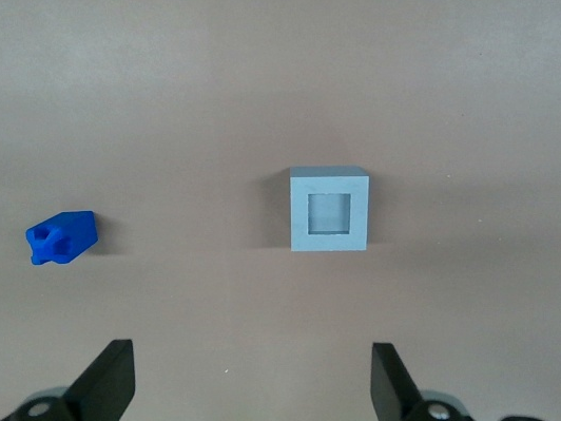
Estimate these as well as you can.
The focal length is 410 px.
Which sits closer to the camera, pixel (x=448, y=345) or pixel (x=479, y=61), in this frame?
Pixel (x=479, y=61)
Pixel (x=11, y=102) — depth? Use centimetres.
Around 52.6 centimetres
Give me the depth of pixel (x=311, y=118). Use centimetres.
Around 52.8 centimetres
